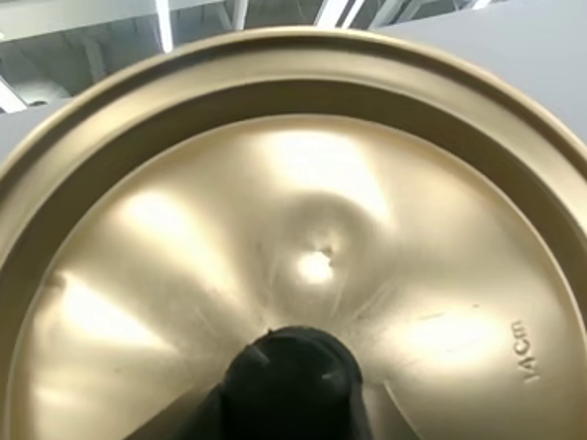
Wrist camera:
**Question:** please estimate depth for the golden lid at <301, 303>
Use mm.
**Answer:** 150 millimetres.

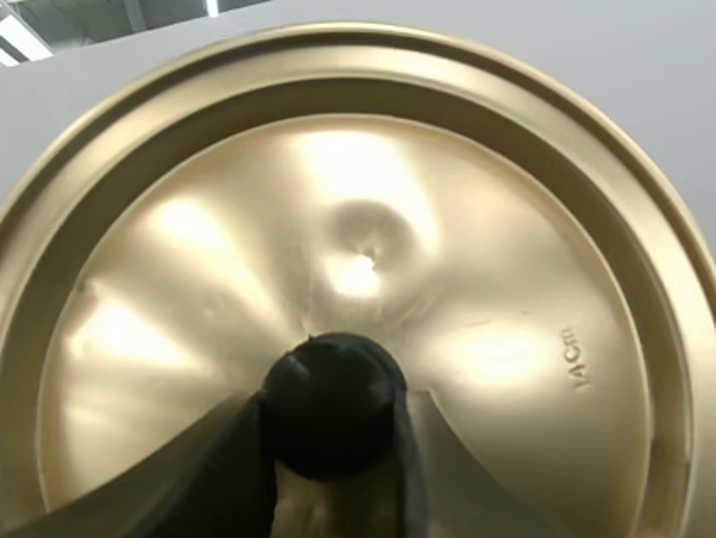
**Question:** please estimate depth for the lid at <343, 257>
Use mm.
**Answer:** 154 millimetres.

